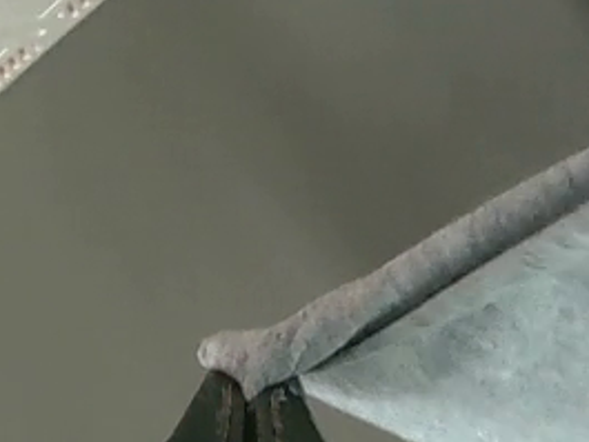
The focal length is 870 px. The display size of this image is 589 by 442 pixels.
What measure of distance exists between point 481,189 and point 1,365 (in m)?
0.23

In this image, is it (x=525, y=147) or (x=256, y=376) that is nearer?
(x=256, y=376)

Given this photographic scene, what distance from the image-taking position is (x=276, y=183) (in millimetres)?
314

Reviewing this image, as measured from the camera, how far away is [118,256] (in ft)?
1.15

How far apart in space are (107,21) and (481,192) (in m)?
0.15

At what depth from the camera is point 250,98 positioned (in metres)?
0.31

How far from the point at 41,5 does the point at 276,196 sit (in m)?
0.10

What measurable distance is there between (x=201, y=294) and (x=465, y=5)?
14.5 cm

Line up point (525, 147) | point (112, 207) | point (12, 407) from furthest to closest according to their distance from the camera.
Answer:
point (12, 407)
point (112, 207)
point (525, 147)

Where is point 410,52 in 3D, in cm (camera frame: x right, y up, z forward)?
(3.7, 5.4, 28.5)

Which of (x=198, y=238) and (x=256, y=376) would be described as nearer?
(x=256, y=376)

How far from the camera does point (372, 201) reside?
301mm

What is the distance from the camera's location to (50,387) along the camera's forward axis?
381 millimetres

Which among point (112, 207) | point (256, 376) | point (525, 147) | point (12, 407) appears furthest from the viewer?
point (12, 407)

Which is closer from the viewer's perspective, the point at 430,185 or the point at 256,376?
the point at 256,376

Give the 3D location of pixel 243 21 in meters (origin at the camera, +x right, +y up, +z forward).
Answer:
(-0.018, 0.069, 0.305)

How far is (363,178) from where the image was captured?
0.987ft

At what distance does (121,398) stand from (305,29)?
0.17 m

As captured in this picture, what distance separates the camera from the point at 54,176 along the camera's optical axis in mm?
352

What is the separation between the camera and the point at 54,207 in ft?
1.17

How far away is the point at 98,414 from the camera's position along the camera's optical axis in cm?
37.3

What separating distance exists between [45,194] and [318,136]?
0.409 feet

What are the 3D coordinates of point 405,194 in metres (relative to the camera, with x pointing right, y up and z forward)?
(0.037, 0.009, 0.296)
